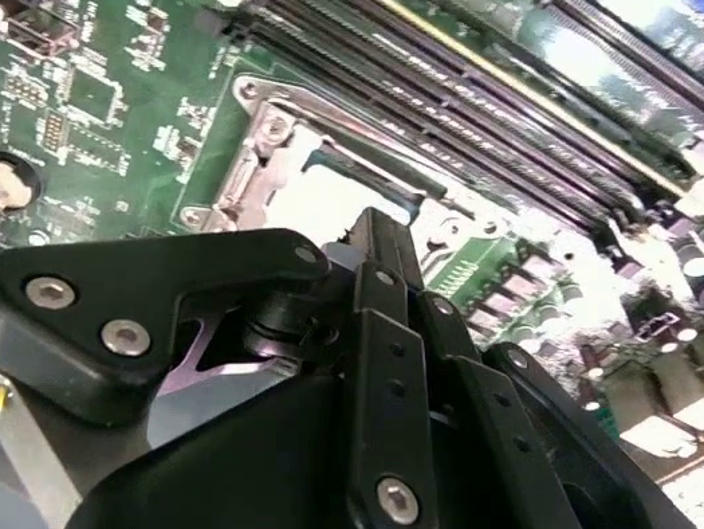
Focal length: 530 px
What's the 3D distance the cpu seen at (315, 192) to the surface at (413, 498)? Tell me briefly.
Around 12.9 centimeters.

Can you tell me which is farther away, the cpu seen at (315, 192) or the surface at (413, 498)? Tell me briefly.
the cpu seen at (315, 192)

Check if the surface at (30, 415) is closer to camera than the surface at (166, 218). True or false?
true

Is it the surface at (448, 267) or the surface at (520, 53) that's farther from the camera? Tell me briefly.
Farther: the surface at (448, 267)

